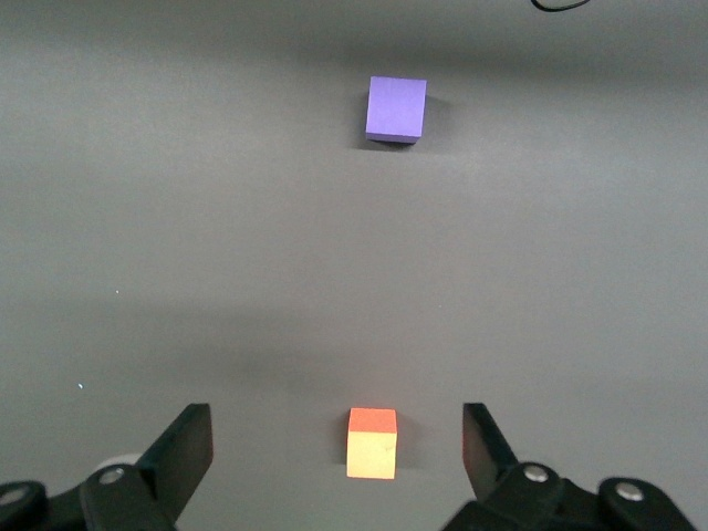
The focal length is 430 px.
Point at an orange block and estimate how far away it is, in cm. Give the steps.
Location: (373, 443)
Endpoints: (346, 442), (396, 444)
Size in the image = √((396 − 346)² + (444 − 442)²) = 50 px
Actual size ≈ 6.1 cm
Depth = focal length × actual size ÷ size in the image = 430 × 6.1 ÷ 50 = 52.5 cm
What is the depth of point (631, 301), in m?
0.55
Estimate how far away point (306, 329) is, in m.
0.57
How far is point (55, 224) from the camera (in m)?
0.56
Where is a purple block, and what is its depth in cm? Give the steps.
Location: (397, 107)
Endpoints: (368, 108), (424, 112)
Size in the image = √((424 − 368)² + (112 − 108)²) = 56 px
Actual size ≈ 6.1 cm
Depth = focal length × actual size ÷ size in the image = 430 × 6.1 ÷ 56 = 46.8 cm
